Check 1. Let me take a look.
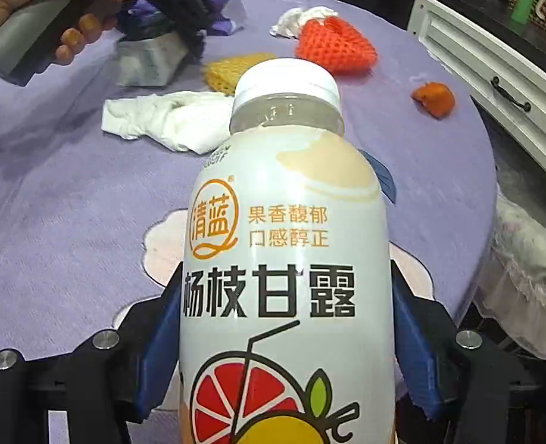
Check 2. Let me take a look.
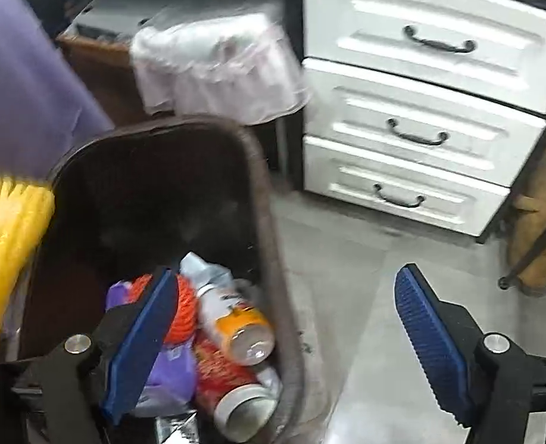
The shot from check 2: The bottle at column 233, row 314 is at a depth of 37 cm.
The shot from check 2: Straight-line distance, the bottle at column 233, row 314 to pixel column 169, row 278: 27 cm.
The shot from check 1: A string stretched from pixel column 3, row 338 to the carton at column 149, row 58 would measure 24 cm.
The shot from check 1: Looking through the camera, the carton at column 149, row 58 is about 27 cm away.
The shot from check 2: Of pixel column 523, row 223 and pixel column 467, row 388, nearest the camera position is pixel column 467, row 388.
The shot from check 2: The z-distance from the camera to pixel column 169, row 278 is 11 cm.
